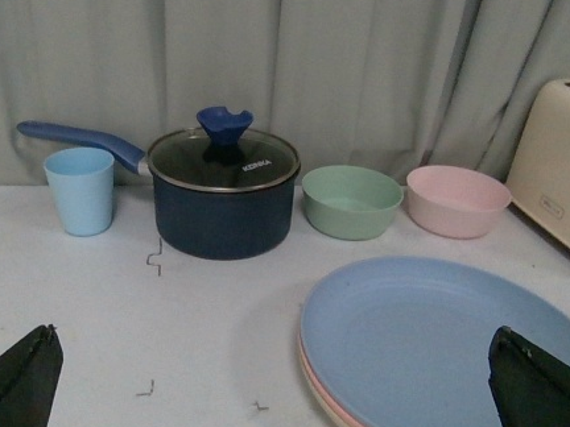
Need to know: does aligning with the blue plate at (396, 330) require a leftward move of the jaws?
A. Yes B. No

B

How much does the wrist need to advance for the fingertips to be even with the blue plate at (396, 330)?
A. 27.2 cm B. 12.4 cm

A

